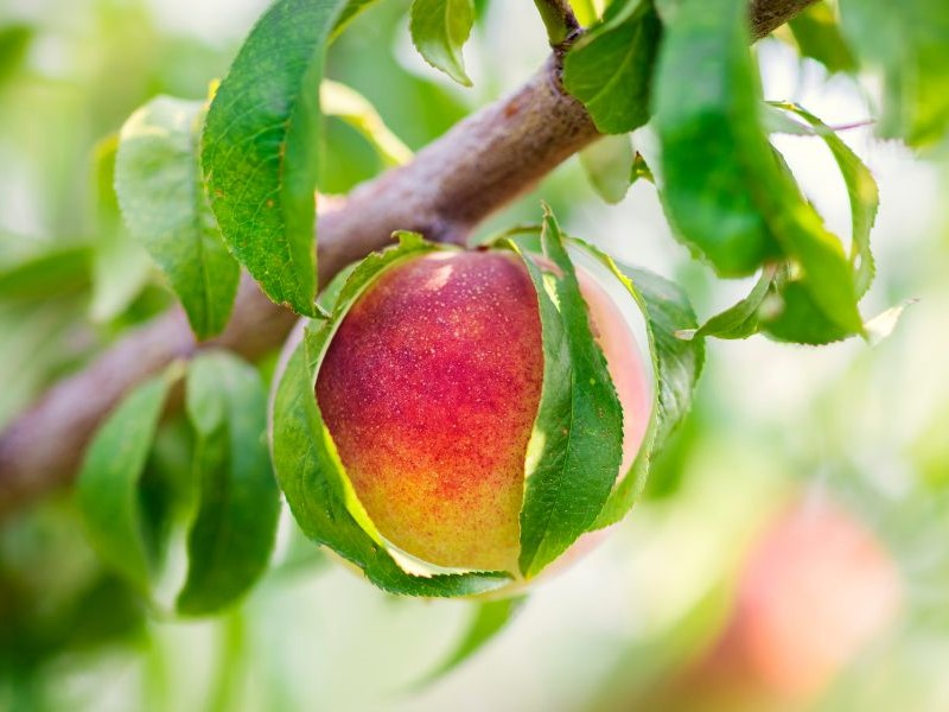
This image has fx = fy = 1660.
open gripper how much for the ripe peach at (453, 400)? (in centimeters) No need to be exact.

About 6 centimeters across.

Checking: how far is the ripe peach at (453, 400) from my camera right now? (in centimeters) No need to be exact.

The camera is 32 centimeters from the ripe peach at (453, 400).

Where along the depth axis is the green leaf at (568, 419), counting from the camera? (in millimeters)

Estimated at 304 millimeters.

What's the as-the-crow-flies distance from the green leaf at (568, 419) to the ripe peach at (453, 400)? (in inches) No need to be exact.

Somewhere around 1 inch.

